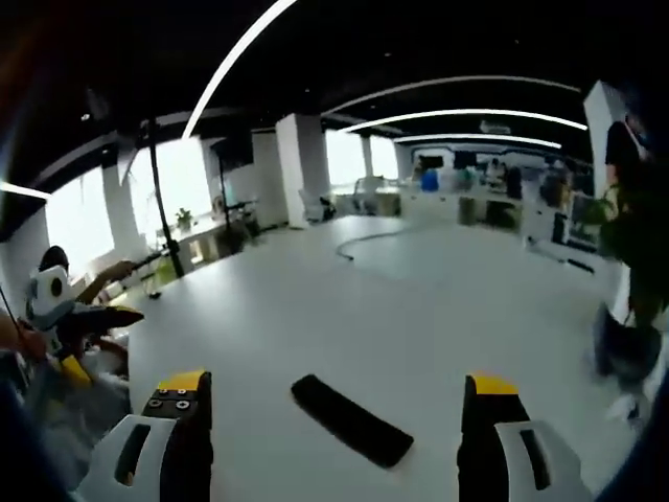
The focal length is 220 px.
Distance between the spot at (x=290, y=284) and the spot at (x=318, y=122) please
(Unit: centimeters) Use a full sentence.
The direct distance between the spot at (x=290, y=284) and the spot at (x=318, y=122) works out to 391.3 cm.
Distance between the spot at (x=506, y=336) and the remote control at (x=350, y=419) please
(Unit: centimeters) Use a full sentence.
The direct distance between the spot at (x=506, y=336) and the remote control at (x=350, y=419) works out to 26.3 cm.
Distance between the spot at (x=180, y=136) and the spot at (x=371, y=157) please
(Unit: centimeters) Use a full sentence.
The direct distance between the spot at (x=180, y=136) and the spot at (x=371, y=157) works out to 412.5 cm.
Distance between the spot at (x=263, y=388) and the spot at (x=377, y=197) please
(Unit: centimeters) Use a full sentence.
The direct distance between the spot at (x=263, y=388) and the spot at (x=377, y=197) works out to 267.1 cm.
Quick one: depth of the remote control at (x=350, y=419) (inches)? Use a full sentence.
The remote control at (x=350, y=419) lies at roughly 7.2 in from the camera.
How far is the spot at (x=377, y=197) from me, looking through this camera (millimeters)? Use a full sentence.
The z-distance from the camera to the spot at (x=377, y=197) is 2624 mm.
